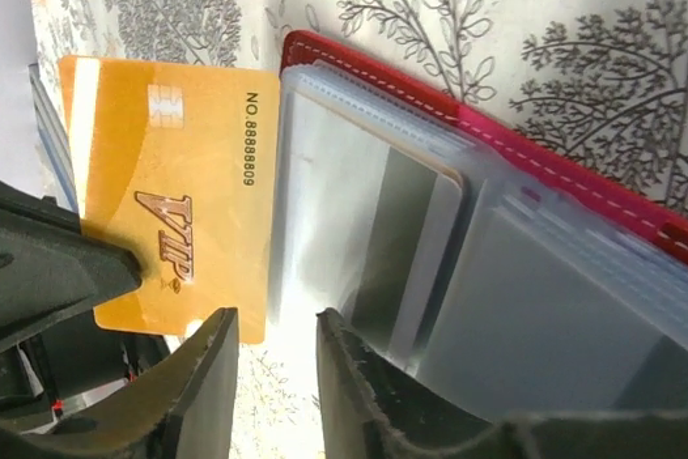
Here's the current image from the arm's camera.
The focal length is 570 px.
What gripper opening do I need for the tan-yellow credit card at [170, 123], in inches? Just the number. 2.1
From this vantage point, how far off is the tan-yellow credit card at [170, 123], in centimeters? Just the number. 14.3
